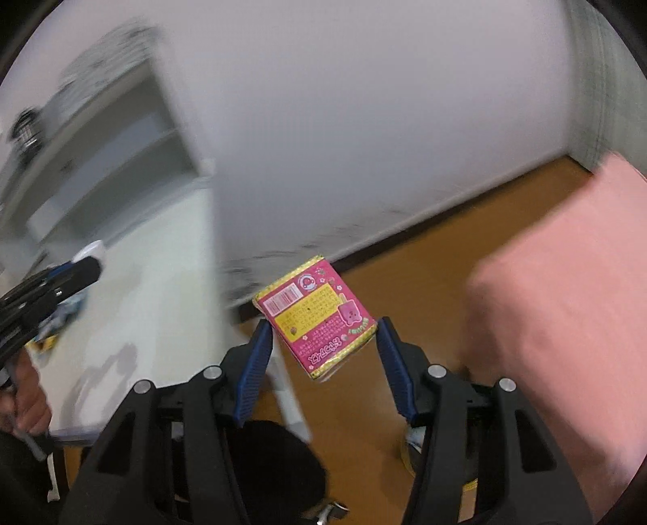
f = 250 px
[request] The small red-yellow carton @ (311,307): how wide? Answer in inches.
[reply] 1.7
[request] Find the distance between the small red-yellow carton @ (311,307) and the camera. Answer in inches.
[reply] 5.0
